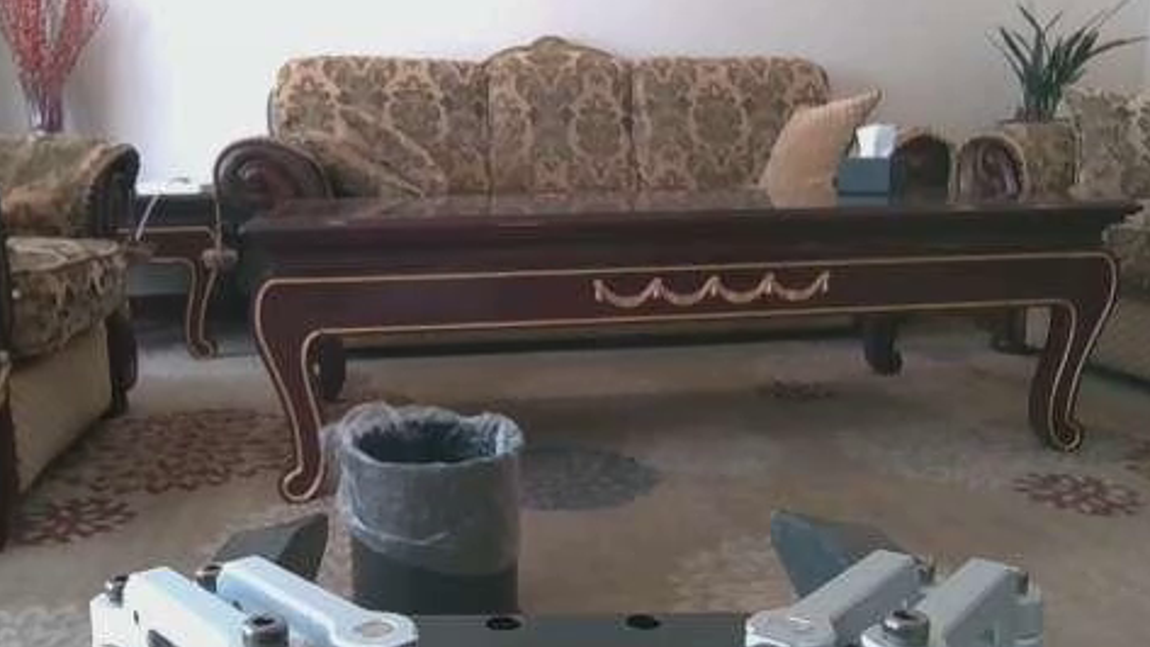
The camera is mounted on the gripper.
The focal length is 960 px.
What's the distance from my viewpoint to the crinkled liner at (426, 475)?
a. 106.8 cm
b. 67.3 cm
a
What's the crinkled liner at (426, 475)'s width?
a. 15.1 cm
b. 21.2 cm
b
